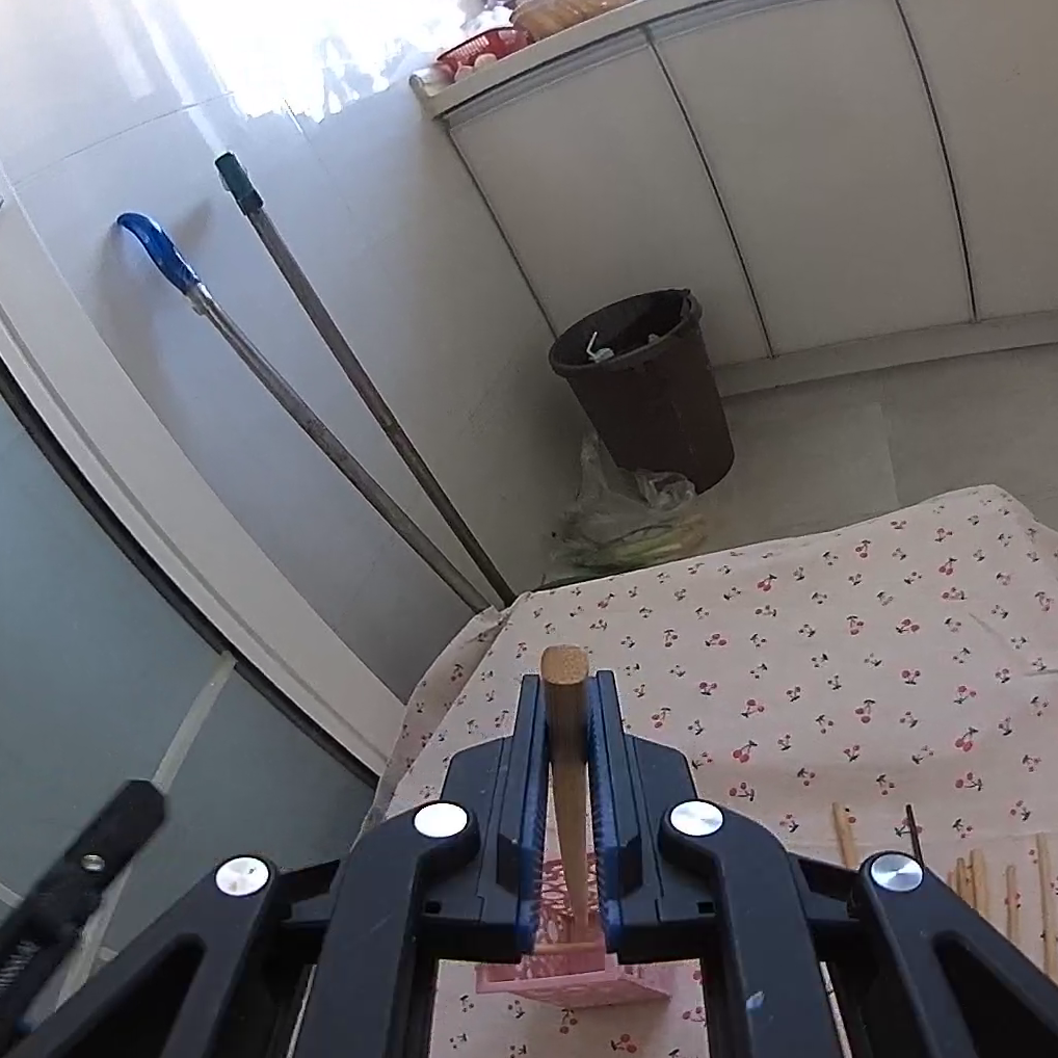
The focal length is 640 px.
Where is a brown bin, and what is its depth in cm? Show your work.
Pixel: (652, 403)
Edges: (586, 412), (715, 382)
Size in pixels = √((715 − 586)² + (412 − 382)²) = 132 px
Real size ≈ 21.6 cm
Depth = focal length × real size / size in pixels = 640 × 21.6 / 132 = 104.7 cm
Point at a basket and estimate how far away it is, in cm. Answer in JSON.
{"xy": [502, 42], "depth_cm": 90.8}
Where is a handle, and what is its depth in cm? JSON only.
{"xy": [138, 225], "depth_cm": 46.0}
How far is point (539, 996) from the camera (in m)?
0.28
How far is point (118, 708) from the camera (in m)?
0.36
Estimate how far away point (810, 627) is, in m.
0.47
